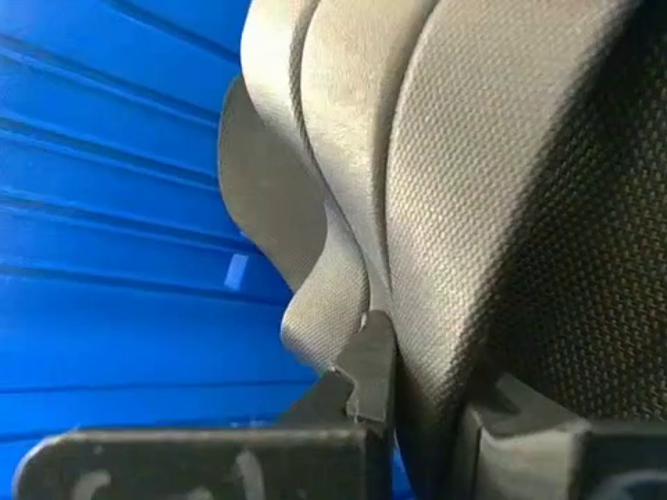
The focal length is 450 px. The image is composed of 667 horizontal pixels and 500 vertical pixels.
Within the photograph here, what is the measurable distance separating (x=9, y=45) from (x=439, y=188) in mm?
202

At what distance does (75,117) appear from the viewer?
211mm

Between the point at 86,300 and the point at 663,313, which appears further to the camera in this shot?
the point at 86,300

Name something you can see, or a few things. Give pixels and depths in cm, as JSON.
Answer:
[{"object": "black slide", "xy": [453, 181], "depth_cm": 7.7}]

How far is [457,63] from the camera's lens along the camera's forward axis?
7.7 cm

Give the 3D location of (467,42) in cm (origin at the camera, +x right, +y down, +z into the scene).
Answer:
(2.3, -3.6, 7.7)

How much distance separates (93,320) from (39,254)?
0.038 metres

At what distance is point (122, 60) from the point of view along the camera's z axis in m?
0.211

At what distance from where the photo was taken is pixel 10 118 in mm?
200

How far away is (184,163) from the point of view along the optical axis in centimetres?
24.0

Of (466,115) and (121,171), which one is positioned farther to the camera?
(121,171)

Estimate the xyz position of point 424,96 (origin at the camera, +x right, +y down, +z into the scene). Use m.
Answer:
(0.017, -0.028, 0.081)

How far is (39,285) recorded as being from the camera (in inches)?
8.40

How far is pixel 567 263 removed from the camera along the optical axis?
0.288 ft

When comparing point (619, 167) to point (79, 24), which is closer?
point (619, 167)

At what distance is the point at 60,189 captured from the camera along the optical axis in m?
0.215

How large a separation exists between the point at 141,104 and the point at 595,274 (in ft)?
0.694

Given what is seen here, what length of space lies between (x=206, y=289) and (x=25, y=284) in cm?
8.2
